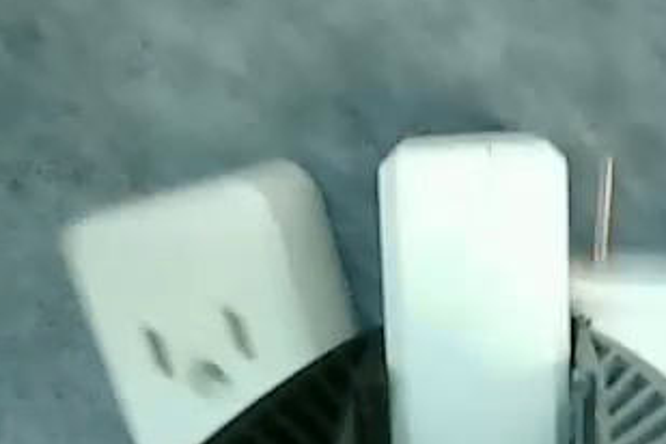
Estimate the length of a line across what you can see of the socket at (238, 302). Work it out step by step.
Real span ≈ 3.6 cm
Opposite edges: (103, 353), (337, 265)
Span in pixels = sqrt((337 - 103)^2 + (353 - 265)^2) = 250 px
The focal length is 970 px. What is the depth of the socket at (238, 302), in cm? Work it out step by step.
Distance from the camera = focal length * real span / span in pixels = 970 * 3.6 / 250 = 14.0 cm
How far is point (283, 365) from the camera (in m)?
0.136
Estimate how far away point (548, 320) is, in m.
0.120
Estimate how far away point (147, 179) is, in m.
0.154
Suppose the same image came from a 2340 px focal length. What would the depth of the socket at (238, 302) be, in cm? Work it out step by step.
Distance from the camera = focal length * real span / span in pixels = 2340 * 3.6 / 250 = 33.7 cm
